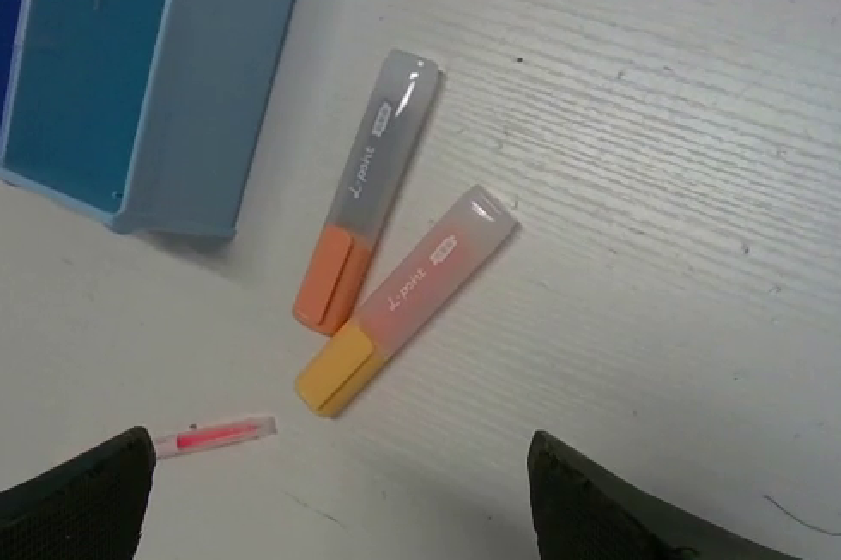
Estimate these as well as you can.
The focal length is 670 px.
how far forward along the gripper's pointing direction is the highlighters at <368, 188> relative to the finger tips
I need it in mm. Estimated 147 mm.
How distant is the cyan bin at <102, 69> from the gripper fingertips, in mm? About 243 mm from the cyan bin at <102, 69>.
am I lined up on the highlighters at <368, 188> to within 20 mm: No
